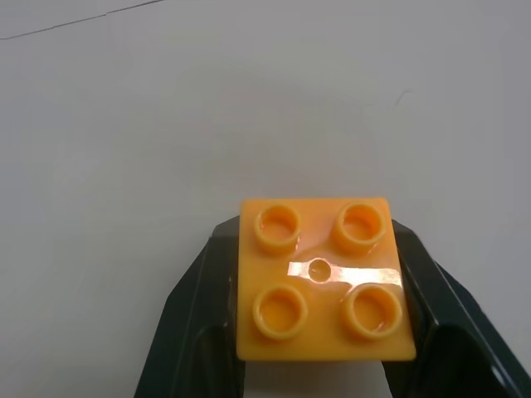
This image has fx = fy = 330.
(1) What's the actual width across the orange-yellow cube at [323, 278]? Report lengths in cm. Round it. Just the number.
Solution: 3
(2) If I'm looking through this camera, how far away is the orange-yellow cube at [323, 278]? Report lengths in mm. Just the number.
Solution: 68
